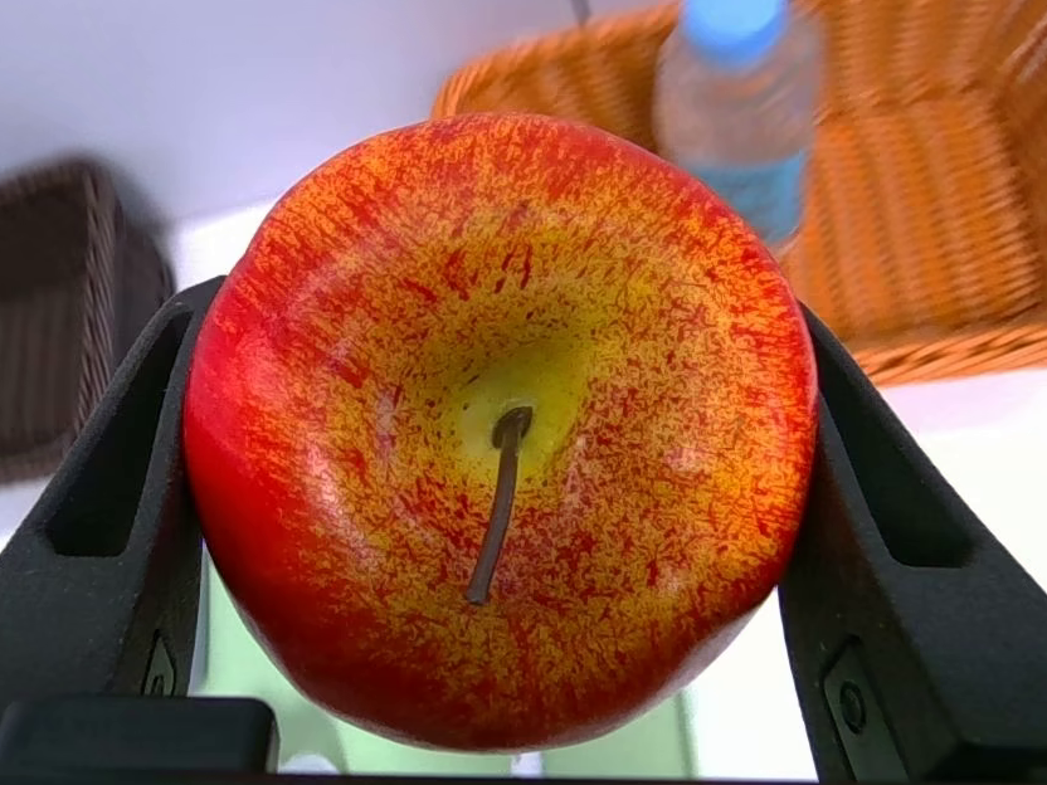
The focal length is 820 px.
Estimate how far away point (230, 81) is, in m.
0.452
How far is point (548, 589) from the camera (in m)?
0.086
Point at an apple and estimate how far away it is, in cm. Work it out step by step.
Pixel: (498, 424)
Edge pixels: (188, 391), (807, 474)
Size in pixels = sqrt((807 - 188)**2 + (474 - 391)**2) = 625 px
Physical size ~ 7.0 cm
Depth = focal length * physical size / size in pixels = 820 * 7.0 / 625 = 9.2 cm
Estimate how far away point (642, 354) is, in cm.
8.9
